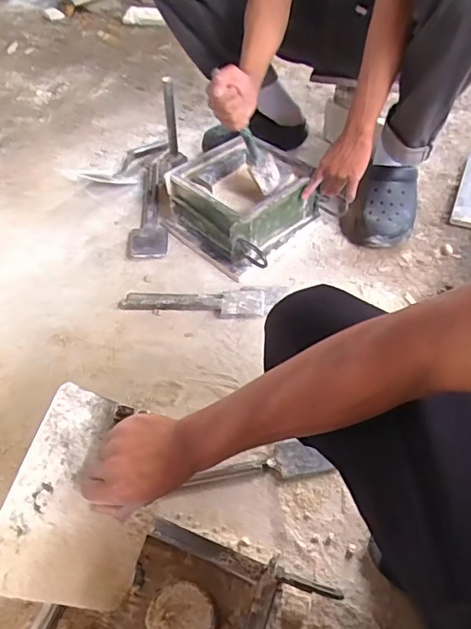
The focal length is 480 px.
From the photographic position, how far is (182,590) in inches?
21.03

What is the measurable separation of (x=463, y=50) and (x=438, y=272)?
0.385 meters

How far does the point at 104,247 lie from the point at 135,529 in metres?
0.667

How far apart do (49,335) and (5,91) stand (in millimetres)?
1024

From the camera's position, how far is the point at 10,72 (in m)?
1.634

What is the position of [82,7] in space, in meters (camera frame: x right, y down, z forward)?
(-0.563, -1.127, 1.812)

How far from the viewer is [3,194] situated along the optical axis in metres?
1.199

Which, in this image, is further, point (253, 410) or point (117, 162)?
point (117, 162)

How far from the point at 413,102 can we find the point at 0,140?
1.139 m

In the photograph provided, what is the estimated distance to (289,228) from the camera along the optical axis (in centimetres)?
102.0

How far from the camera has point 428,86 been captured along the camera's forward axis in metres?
0.784

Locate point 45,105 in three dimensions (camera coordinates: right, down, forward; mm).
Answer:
(-567, -621, 1462)

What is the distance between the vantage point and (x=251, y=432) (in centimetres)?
43.5

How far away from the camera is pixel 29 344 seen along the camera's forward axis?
3.097ft

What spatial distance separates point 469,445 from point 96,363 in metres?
0.682

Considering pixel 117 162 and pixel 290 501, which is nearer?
pixel 290 501

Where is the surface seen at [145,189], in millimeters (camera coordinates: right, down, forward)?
(-213, -297, 1158)

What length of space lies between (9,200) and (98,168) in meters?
0.226

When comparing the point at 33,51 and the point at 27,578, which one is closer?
the point at 27,578

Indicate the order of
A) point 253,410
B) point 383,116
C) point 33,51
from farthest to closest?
point 33,51, point 383,116, point 253,410

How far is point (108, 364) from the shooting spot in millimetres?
898

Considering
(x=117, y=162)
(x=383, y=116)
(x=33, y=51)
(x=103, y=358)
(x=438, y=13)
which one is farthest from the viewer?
(x=33, y=51)

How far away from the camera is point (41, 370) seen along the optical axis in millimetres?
905
